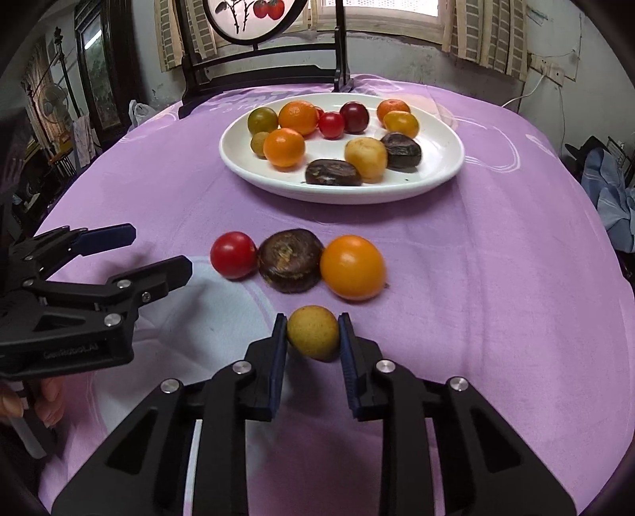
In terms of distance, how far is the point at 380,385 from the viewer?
73 millimetres

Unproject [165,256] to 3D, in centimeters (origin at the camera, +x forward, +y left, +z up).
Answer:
(17.2, 12.1, 0.2)

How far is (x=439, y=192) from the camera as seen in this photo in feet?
0.635

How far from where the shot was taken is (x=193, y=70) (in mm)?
377

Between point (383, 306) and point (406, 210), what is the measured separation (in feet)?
0.288

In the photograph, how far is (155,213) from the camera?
0.675 ft

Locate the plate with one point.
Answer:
[445,167]

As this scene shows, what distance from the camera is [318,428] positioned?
0.100 meters

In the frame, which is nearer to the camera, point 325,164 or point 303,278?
point 303,278

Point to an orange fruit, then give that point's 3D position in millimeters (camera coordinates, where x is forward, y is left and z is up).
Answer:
[352, 267], at (123, -19, -4)

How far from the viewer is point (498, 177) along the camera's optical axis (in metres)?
0.198

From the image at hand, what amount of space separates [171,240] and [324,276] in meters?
0.138

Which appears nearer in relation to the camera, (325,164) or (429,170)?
(325,164)

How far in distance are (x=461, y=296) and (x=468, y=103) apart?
43.7cm

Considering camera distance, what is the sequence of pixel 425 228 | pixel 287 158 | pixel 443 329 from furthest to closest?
pixel 287 158 → pixel 425 228 → pixel 443 329

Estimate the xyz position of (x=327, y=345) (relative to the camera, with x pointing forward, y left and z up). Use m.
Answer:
(0.107, -0.006, -0.039)

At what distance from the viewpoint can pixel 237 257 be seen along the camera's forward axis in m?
0.141

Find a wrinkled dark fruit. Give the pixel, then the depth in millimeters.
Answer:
(291, 260), 140 millimeters

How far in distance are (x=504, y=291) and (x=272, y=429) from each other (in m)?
0.167

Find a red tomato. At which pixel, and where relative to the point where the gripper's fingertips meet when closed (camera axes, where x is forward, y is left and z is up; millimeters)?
(233, 254), offset (11, 50, 40)

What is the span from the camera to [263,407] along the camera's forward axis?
0.065 metres
